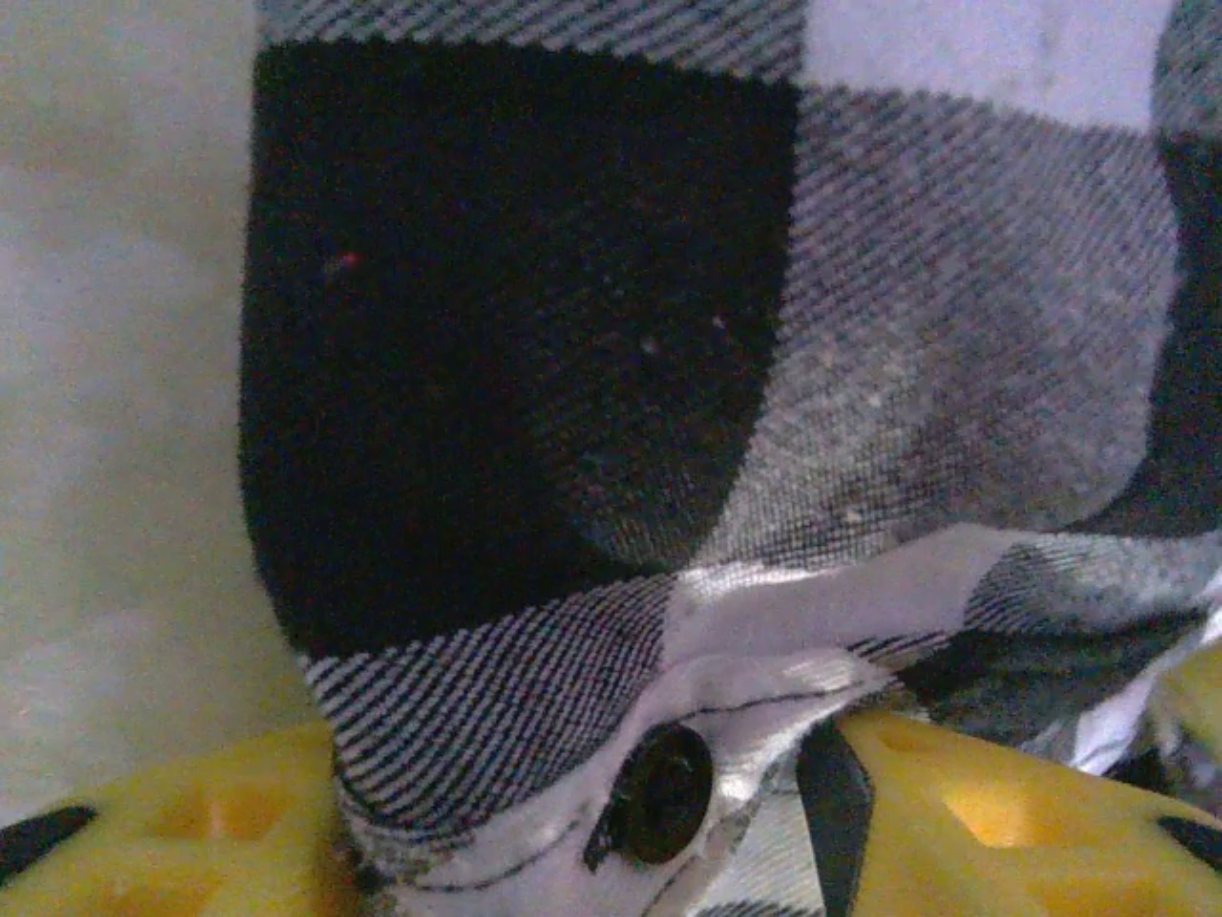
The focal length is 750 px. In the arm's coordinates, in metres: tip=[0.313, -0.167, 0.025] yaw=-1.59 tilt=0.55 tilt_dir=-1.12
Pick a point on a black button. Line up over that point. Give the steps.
Black button: pixel (663, 791)
Going straight down, the gripper lands at: (619, 692)
Offset right in the image ≈ -0.007 m, after correcting for the viewing angle (in raw pixels, the point is right of the landing spot)
Offset up in the image ≈ 0.004 m
Image right, in the arm's axes = (cos(yaw), sin(yaw)) = (cos(-1.59), sin(-1.59)) = (-0.019, -1.000)
Image up, in the arm's axes = (-sin(yaw), cos(yaw)) = (1.000, -0.019)
Move = offset right * image right + offset up * image up = -0.007 * (-0.019, -1.000) + 0.004 * (1.000, -0.019) = (0.004, 0.007) m
Target = tip + move = (0.313, -0.167) + (0.004, 0.007) = (0.317, -0.160) m
Distance to move = sqrt(0.004^2 + 0.007^2) = 0.008 m
Lined up already (within 0.02 m)? 0.008 < 0.02, so yes
